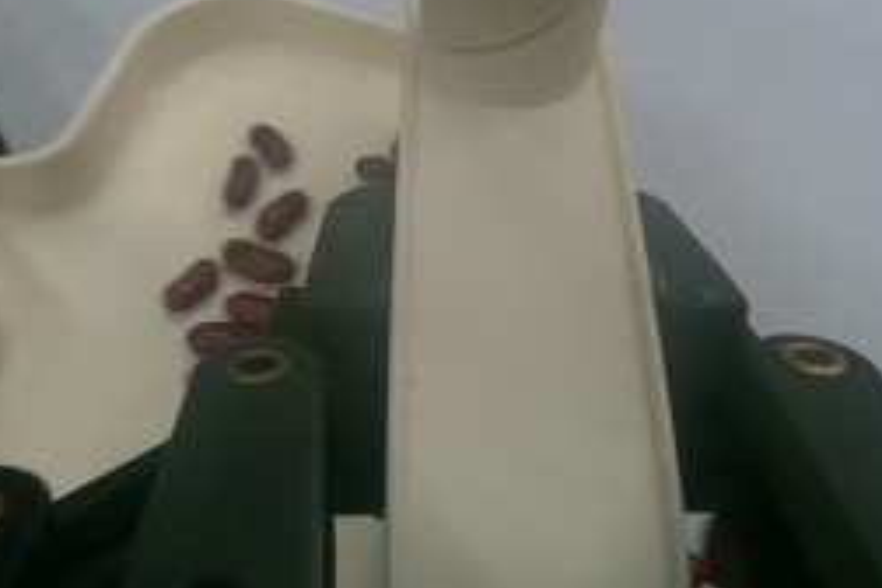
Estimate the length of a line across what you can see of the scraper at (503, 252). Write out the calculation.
True size ~ 2.7 cm
Opposite edges: (393, 252), (645, 252)
Size in pixels = 645 - 393 = 252 px
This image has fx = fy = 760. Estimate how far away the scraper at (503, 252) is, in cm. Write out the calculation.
Distance = focal length * true size / size in pixels = 760 * 2.7 / 252 = 8.1 cm
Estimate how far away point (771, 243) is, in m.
0.196
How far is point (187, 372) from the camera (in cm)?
17.0
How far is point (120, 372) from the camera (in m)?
0.169
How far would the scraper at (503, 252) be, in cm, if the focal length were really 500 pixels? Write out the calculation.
Distance = focal length * true size / size in pixels = 500 * 2.7 / 252 = 5.4 cm
